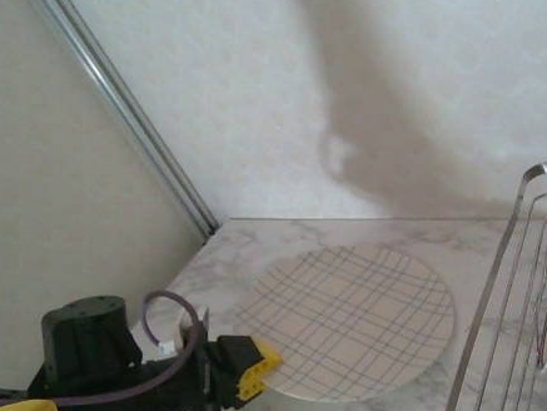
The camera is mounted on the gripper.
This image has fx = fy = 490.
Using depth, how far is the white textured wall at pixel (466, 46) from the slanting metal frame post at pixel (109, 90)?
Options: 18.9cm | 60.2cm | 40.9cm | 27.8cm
60.2cm
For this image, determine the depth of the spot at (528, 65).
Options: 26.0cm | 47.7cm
47.7cm
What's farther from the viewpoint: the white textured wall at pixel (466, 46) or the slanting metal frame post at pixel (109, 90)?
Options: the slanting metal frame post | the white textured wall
the slanting metal frame post
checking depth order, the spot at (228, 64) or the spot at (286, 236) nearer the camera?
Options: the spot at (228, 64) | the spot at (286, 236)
the spot at (228, 64)
